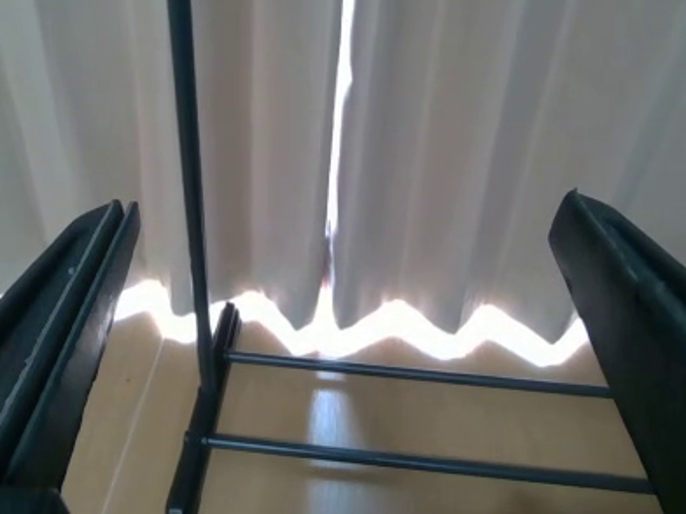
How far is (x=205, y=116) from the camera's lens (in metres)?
0.803

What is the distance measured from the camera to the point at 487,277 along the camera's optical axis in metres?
0.984

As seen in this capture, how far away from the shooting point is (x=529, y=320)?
3.377ft

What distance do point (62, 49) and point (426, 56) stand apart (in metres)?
0.478

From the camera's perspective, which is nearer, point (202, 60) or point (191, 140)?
point (191, 140)

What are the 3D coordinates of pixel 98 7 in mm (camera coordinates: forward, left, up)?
(711, 315, 323)

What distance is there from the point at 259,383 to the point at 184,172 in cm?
44.1

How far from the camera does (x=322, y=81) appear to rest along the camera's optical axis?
0.746 m

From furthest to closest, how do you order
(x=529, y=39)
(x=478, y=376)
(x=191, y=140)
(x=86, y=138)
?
(x=478, y=376)
(x=86, y=138)
(x=529, y=39)
(x=191, y=140)

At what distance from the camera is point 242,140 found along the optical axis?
858mm

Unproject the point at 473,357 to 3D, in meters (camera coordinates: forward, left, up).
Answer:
(1.027, -0.224, -0.173)

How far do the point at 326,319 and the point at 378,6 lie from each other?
538mm

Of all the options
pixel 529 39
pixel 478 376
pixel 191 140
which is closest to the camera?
pixel 191 140

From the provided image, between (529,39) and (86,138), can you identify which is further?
(86,138)

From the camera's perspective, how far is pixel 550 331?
1026 millimetres

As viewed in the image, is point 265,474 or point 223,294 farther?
point 223,294

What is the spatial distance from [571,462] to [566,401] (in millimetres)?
110

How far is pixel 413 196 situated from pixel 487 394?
35.5 centimetres

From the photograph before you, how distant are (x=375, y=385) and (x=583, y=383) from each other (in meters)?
0.350

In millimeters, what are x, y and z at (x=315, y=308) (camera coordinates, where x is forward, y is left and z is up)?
(1018, 50, -88)

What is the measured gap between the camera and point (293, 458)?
2.829ft

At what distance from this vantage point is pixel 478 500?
0.841m

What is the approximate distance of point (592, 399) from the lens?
984 mm
